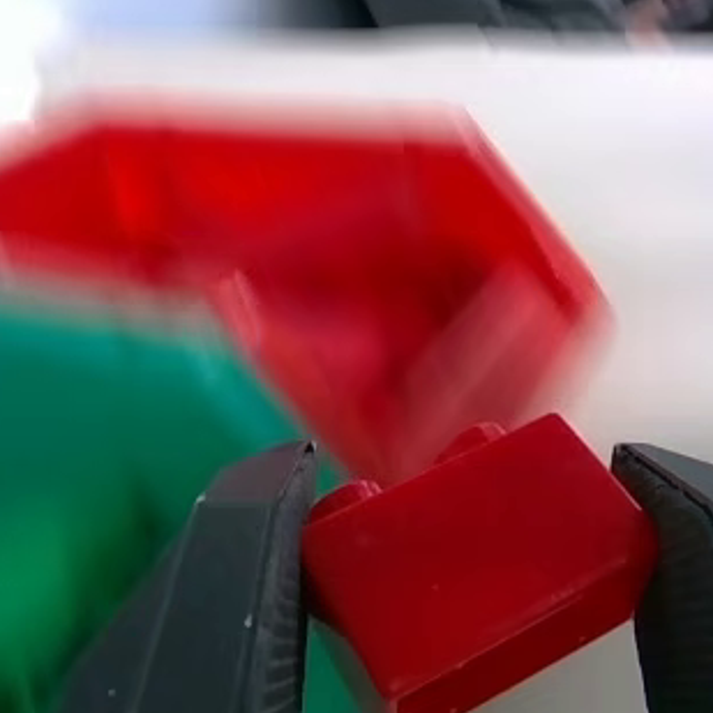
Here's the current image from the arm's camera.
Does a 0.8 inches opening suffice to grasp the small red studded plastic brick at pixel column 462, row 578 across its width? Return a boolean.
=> false
